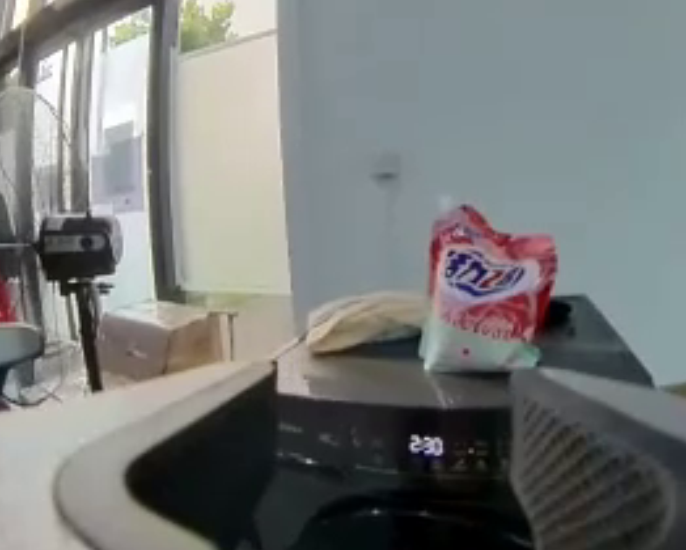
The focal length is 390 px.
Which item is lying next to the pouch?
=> A beige piece of cloth is lying next to the pouch.
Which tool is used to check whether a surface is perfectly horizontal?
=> A spirit level
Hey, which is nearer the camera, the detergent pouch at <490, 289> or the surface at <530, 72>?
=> Closer: the detergent pouch at <490, 289>
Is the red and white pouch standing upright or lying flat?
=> The red and white pouch is standing upright.
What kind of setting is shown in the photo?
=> An indoor room with large glass windows or doors
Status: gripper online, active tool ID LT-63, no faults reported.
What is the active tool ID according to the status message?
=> LT-63
